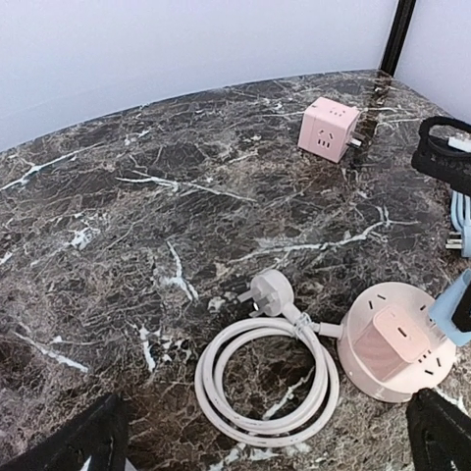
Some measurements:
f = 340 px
If the photo is cropped starting at the lower edge, would the pink socket cube seen at (330, 122) be removed before the round pink socket hub?
No.

With y pointing up, when moving the mouse from the pink socket cube seen at (330, 122) to the round pink socket hub, is the vertical offset positive or negative?
Negative.

If they were matching objects, which would take up fewer pixels in this wrist-camera shot, the pink socket cube seen at (330, 122) or the round pink socket hub?
The pink socket cube.

If the camera turned away from the pink socket cube seen at (330, 122) by mistake, from which edge of the view would the pink socket cube seen at (330, 122) leave, right or left?
Right.

Which way should the round pink socket hub slide to get farther from the centre of the photo, right or left?
Right.

Would cropping away the right half of this picture keep the round pink socket hub in view?
No.

